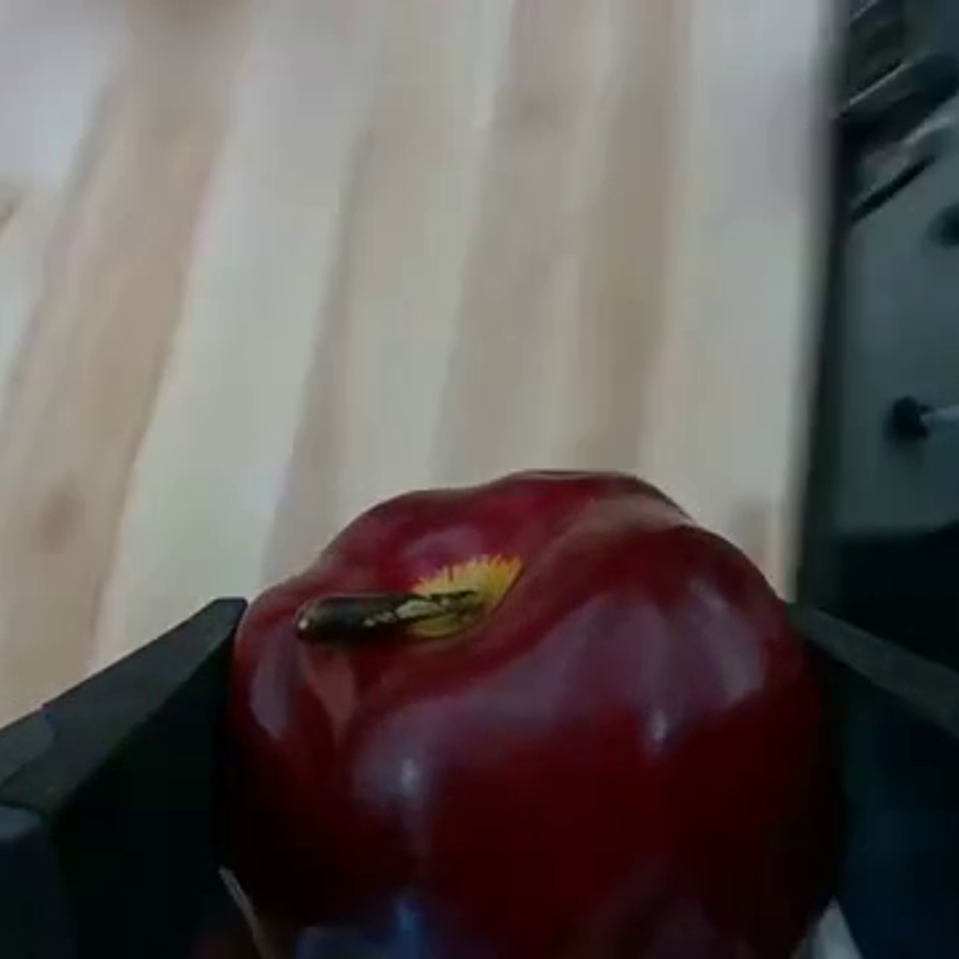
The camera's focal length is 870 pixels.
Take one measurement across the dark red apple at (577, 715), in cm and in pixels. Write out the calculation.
Real size ~ 6.1 cm
Endpoints: (227, 715), (827, 715)
Size in the image = 827 - 227 = 600 px
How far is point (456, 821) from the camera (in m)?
0.07
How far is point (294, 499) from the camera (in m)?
0.28
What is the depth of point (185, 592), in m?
0.27
